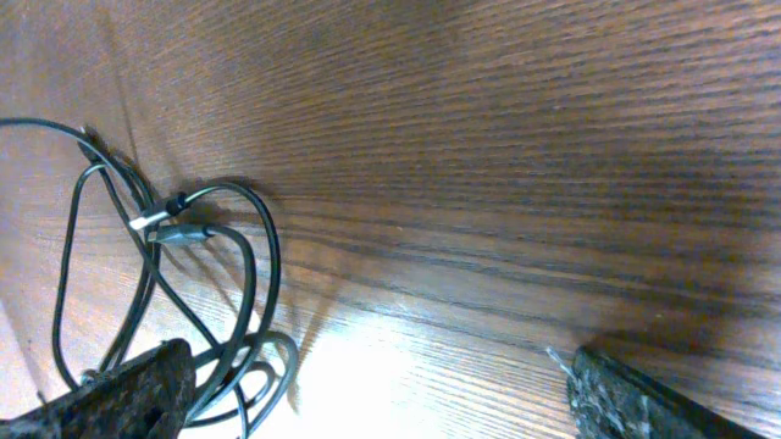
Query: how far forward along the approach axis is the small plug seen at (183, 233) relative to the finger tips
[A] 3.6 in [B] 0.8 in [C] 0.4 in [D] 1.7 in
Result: A
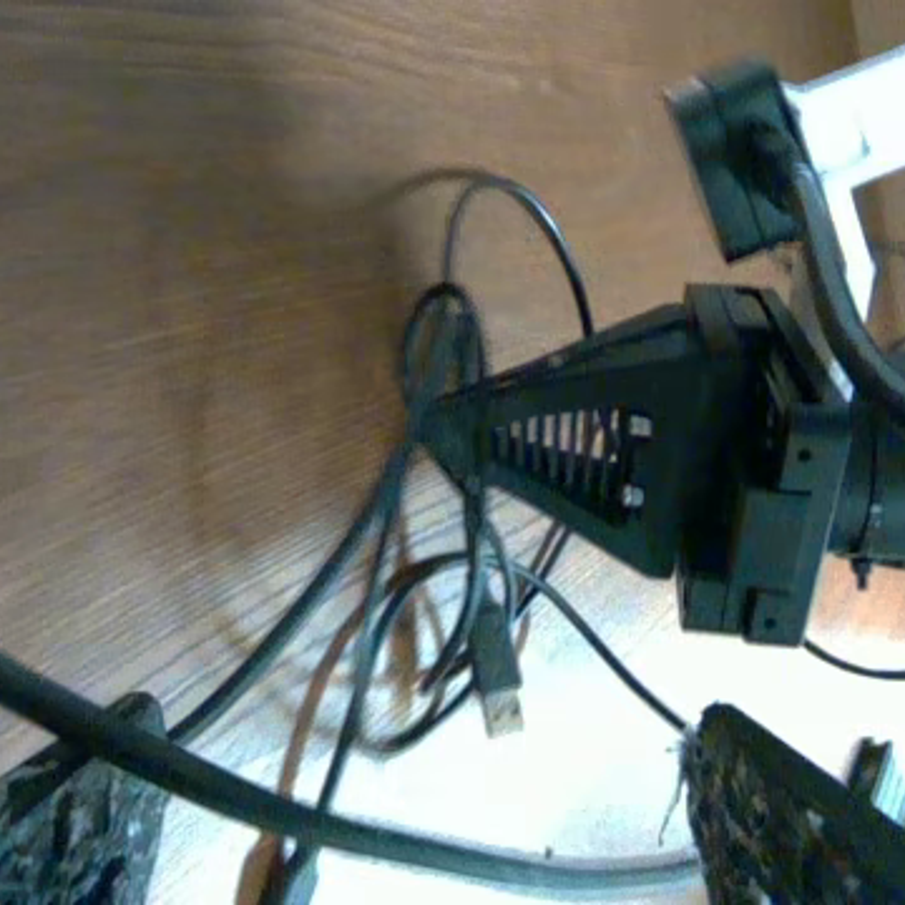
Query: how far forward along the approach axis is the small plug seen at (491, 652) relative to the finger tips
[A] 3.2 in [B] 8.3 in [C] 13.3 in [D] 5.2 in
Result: D
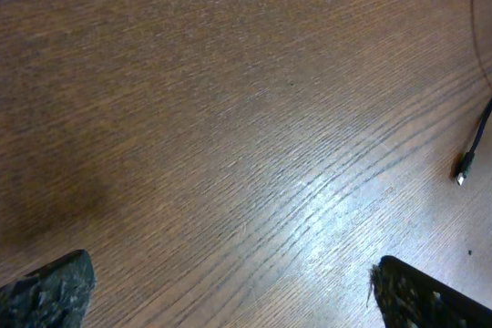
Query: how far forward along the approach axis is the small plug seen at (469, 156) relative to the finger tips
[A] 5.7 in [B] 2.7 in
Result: A
